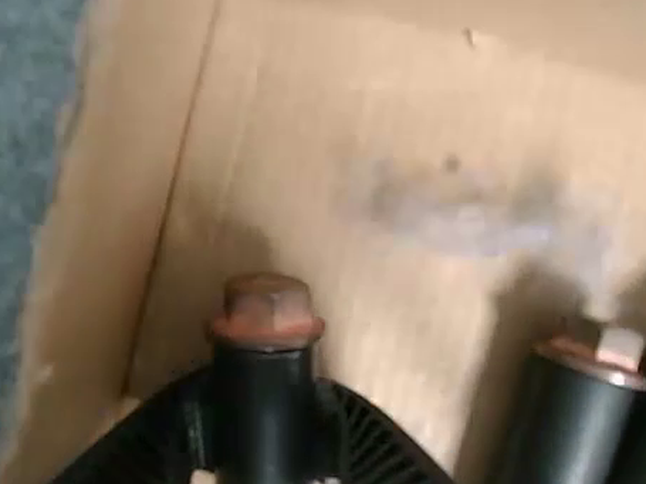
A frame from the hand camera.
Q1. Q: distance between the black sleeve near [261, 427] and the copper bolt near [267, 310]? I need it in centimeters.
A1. 2.0

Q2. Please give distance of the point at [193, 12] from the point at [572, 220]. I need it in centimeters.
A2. 8.4

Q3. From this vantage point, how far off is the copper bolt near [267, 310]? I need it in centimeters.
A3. 10.0

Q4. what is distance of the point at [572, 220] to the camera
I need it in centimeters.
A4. 13.3

